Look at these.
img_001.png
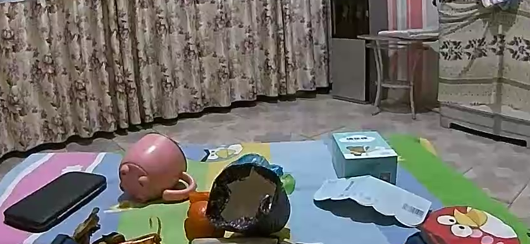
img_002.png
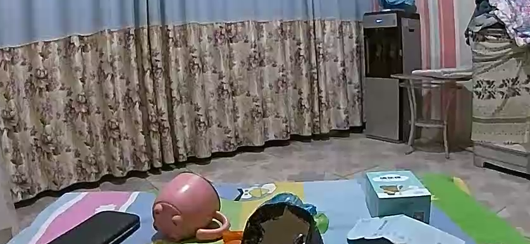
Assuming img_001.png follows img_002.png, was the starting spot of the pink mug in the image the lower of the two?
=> yes
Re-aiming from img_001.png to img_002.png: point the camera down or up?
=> up
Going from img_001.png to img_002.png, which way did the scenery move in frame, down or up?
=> down
